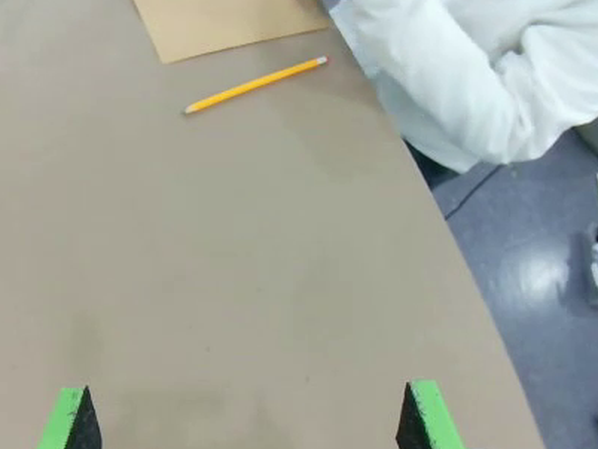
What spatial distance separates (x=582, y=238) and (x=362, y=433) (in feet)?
5.65

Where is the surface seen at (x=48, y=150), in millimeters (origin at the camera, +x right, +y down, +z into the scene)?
(-234, -71, 466)

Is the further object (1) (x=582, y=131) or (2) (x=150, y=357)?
(1) (x=582, y=131)

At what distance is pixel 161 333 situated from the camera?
0.44 m

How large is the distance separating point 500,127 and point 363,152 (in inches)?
5.80

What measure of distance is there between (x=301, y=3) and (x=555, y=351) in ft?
4.88

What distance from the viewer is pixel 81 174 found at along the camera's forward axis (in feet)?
1.53

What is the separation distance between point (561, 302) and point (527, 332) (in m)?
0.20

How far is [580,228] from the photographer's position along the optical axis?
1856mm

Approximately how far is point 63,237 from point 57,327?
8.1cm

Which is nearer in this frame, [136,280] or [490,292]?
[136,280]

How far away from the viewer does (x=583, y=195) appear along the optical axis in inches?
75.84

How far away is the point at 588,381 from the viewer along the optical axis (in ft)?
5.34

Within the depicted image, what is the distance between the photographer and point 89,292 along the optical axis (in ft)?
1.42

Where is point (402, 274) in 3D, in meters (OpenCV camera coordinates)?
(0.101, 0.048, 0.520)

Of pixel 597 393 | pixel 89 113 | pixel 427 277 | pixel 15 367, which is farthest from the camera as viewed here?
pixel 597 393

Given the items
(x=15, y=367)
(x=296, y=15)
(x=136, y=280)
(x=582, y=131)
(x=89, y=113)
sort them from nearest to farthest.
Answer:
(x=15, y=367) → (x=136, y=280) → (x=89, y=113) → (x=296, y=15) → (x=582, y=131)

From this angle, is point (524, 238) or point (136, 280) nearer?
point (136, 280)

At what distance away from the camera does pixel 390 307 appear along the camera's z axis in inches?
19.83

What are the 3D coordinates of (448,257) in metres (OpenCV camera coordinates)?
(0.154, 0.033, 0.542)

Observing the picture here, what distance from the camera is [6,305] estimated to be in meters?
0.41

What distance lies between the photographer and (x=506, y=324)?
1612 mm

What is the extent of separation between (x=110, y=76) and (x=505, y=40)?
0.42m
